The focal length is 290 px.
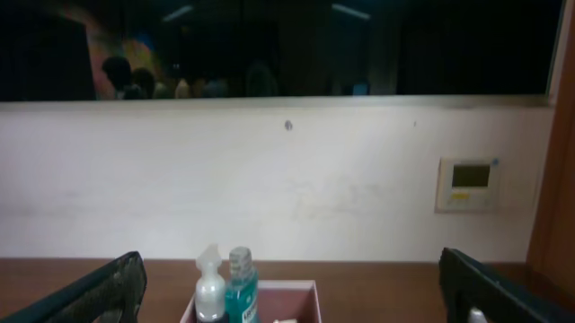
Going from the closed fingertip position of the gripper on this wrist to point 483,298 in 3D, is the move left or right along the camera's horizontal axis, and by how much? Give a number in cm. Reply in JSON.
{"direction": "right", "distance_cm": 5.0}

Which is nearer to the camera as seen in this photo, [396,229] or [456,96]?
[456,96]

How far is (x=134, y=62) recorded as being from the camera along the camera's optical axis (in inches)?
25.23

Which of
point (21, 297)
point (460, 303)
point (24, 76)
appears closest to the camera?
point (460, 303)

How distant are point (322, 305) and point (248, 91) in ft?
1.539

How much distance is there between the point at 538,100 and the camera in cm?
63.1

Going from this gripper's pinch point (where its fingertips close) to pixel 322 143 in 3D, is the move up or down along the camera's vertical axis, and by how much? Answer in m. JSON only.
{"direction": "up", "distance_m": 0.074}

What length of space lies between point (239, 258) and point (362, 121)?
0.398 meters

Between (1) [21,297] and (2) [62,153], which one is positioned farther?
(2) [62,153]

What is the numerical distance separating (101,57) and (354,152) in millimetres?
601

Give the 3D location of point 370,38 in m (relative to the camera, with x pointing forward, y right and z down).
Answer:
(0.619, 0.183, -0.261)

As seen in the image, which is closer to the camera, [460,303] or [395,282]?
[460,303]

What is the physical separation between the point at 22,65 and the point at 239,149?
521 millimetres

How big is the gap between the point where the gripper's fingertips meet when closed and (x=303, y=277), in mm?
604

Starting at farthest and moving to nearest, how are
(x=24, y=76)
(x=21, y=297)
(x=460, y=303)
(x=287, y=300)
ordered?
(x=24, y=76), (x=21, y=297), (x=287, y=300), (x=460, y=303)

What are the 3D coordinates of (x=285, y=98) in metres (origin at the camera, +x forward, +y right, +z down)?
(0.641, 0.001, -0.137)

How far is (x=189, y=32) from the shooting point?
62.5 centimetres

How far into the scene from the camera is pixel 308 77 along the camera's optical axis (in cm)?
63.9

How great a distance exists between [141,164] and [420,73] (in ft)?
2.177

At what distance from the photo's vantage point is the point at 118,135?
2.195ft

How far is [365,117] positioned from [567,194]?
1.458 feet

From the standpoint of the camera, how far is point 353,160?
658 millimetres

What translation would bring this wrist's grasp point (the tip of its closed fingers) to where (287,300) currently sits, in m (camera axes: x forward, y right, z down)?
(0.396, 0.005, 0.201)

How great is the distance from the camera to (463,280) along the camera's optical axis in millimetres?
81

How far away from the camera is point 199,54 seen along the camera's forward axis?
0.634 metres

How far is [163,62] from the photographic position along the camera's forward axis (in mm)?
639

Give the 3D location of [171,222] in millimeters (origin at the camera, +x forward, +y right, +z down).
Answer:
(712, -279, 153)
